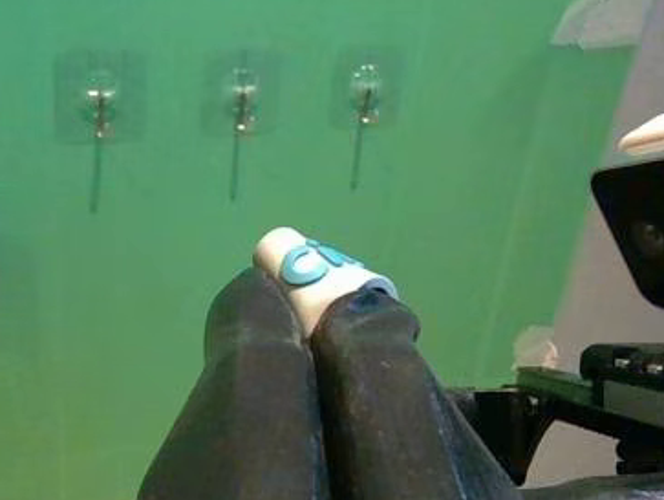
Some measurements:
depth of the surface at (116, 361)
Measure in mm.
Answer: Around 492 millimetres.
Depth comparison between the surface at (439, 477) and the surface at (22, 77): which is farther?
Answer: That's the surface at (22, 77).
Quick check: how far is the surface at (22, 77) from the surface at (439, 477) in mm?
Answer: roughly 395 millimetres
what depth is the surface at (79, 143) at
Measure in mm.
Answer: That's 424 millimetres.
